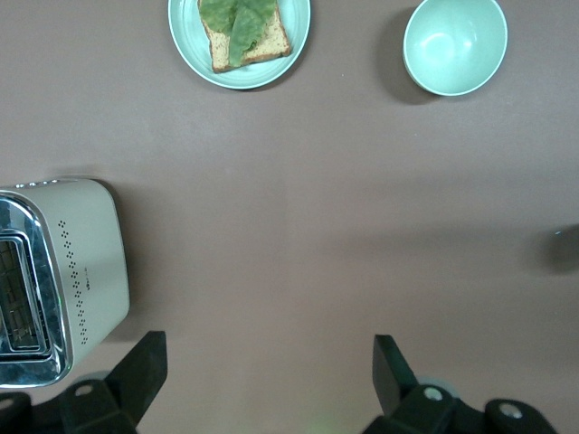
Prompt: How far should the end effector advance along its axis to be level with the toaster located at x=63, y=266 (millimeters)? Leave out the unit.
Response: 257

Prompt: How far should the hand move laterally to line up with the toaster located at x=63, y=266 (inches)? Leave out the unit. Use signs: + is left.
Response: 10.5

